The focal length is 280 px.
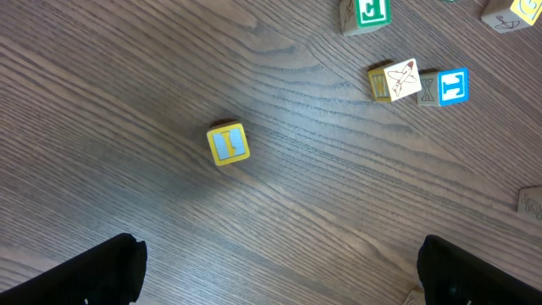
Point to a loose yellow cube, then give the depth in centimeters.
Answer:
(228, 143), 22.5 centimeters

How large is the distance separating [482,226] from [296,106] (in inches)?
10.40

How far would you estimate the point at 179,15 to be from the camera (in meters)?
0.229

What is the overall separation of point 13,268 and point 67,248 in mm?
48

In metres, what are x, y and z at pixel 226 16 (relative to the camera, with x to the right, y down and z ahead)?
(-0.040, -0.117, 0.235)

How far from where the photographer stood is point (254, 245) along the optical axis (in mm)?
279

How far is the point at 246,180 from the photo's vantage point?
26.5cm

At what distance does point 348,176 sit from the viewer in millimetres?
280

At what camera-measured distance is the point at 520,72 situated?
11.27 inches

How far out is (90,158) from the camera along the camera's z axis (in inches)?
9.45

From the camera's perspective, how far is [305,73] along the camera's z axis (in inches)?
10.00

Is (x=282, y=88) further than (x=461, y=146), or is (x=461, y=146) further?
(x=461, y=146)

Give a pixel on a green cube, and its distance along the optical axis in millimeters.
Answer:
(364, 13), 222 millimeters

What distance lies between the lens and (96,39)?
0.733 ft

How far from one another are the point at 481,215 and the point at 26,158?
46.4cm

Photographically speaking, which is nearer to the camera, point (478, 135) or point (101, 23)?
point (101, 23)

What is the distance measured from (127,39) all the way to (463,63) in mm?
318

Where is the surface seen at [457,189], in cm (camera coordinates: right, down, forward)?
(20.6, 4.0, 30.3)

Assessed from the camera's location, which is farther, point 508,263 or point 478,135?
point 508,263
